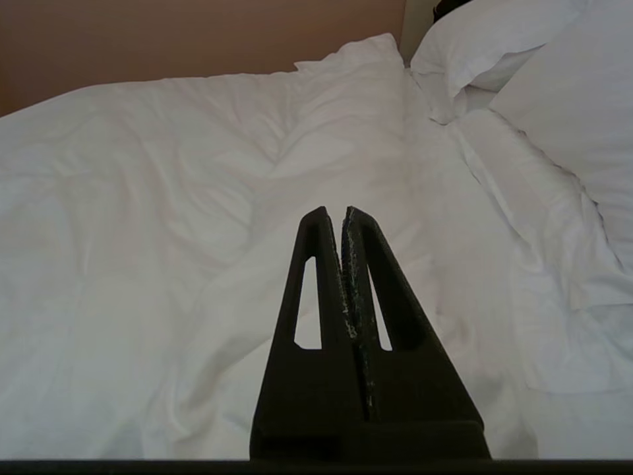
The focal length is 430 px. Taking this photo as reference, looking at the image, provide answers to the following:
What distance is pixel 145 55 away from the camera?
2341mm

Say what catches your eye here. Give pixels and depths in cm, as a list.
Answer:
- duvet (148,218): 72.4 cm

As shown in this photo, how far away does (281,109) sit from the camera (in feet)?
4.028

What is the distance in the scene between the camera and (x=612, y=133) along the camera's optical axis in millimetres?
583

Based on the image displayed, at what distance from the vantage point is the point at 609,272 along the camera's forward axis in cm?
49.3

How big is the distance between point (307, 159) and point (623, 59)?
1.686ft

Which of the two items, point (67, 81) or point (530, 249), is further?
point (67, 81)

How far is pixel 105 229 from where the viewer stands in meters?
0.697

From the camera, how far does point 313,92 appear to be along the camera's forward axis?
4.094ft

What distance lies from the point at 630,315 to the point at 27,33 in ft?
9.475

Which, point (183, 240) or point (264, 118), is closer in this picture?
point (183, 240)

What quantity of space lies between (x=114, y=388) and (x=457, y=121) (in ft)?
3.102

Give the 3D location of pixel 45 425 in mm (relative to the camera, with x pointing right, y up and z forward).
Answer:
(-272, -189, 416)

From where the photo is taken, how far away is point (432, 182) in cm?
90.6

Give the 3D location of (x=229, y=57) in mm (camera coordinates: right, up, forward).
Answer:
(-489, 1001, 2351)

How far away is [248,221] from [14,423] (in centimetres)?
38.2

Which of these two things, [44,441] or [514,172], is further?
[514,172]

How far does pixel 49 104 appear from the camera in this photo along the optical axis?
1588mm
